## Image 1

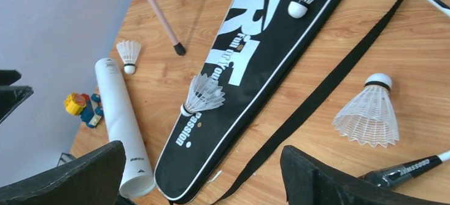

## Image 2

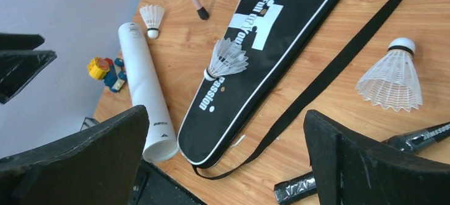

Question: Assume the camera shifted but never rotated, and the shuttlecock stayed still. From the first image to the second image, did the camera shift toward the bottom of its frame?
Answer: yes

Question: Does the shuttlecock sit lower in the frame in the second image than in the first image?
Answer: no

